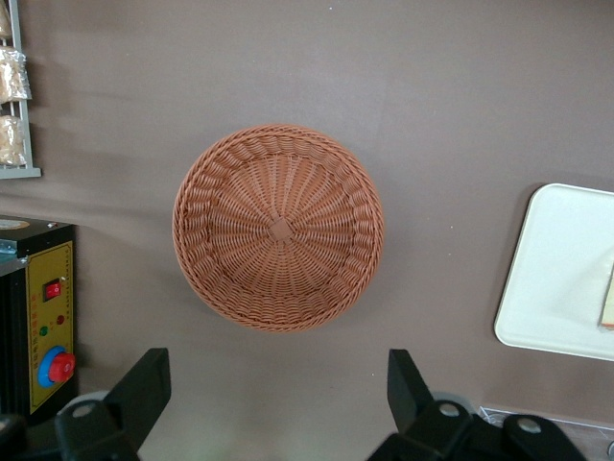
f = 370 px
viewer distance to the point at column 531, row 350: 610 millimetres
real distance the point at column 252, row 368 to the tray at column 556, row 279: 509 millimetres
